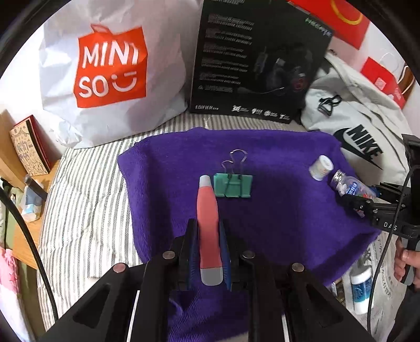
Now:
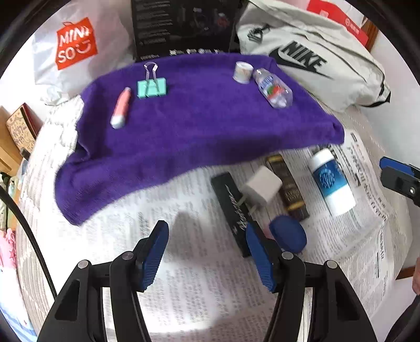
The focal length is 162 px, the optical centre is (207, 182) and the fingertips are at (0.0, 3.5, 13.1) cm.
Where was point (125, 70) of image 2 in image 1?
[188, 138]
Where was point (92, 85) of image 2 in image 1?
[139, 155]
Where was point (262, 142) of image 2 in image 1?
[336, 270]
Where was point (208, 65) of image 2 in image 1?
[282, 146]
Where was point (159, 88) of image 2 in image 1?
[243, 187]
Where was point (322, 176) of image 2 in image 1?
[356, 291]
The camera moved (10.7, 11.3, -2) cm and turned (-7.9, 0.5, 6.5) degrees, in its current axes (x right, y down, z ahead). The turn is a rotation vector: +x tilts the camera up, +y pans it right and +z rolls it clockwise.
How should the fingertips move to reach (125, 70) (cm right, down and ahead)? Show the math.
In image 1: (188, 138)
Lens distortion: too large to triangulate
Estimated depth ≈ 19.5 cm
Right of the camera ≈ -13.6 cm
Down from the camera ≈ -18.7 cm
Offset = (right, down, depth) - fingertips = (-13.6, -18.7, 19.5) - (0.0, 3.5, 13.1) = (-13.6, -22.2, 6.4) cm
Between the fingers? no
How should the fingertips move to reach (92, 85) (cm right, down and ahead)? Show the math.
In image 1: (139, 155)
Lens distortion: too large to triangulate
Estimated depth ≈ 17.4 cm
Right of the camera ≈ -18.5 cm
Down from the camera ≈ -15.6 cm
Offset = (right, down, depth) - fingertips = (-18.5, -15.6, 17.4) - (0.0, 3.5, 13.1) = (-18.5, -19.1, 4.3) cm
Between the fingers? no
